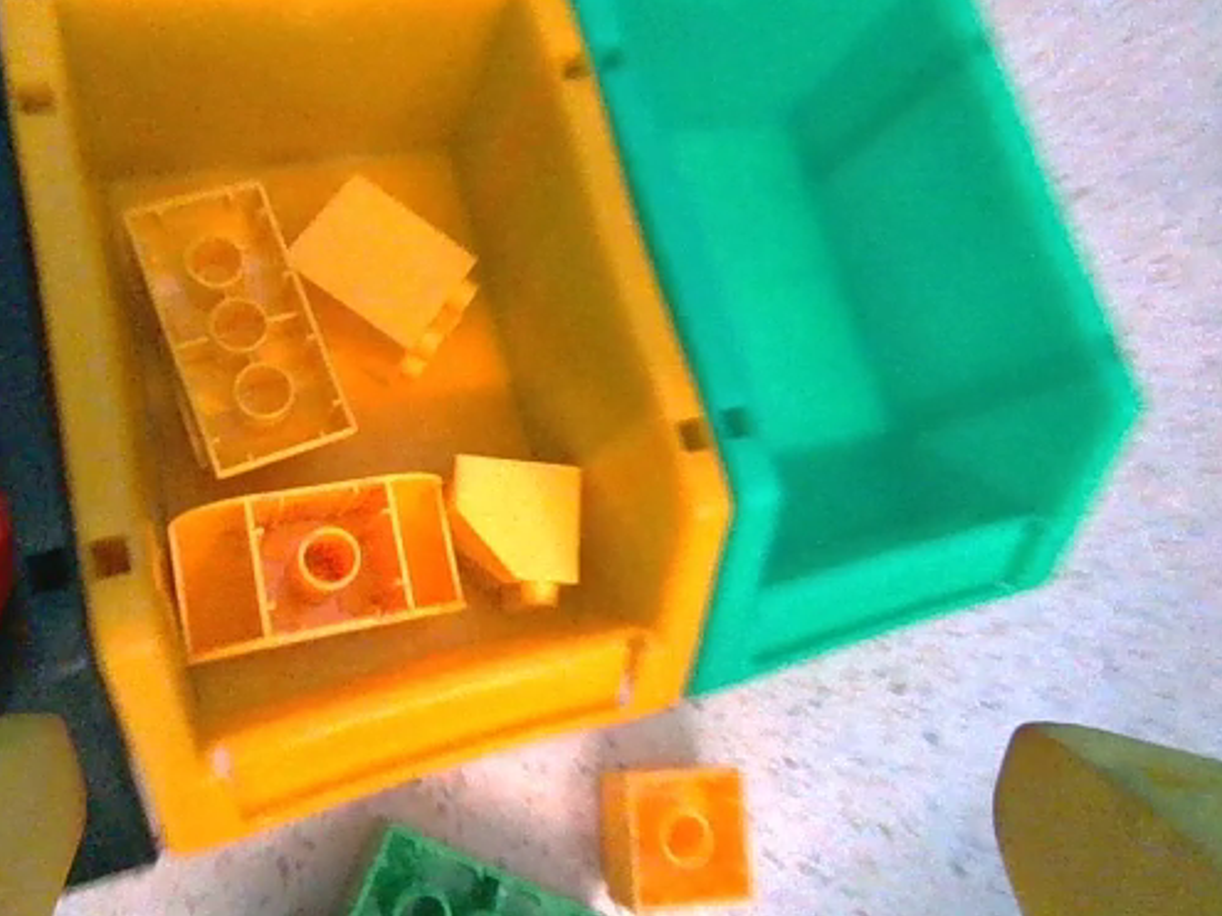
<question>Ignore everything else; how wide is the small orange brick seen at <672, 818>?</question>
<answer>0.035 meters</answer>
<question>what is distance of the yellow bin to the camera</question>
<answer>0.219 meters</answer>
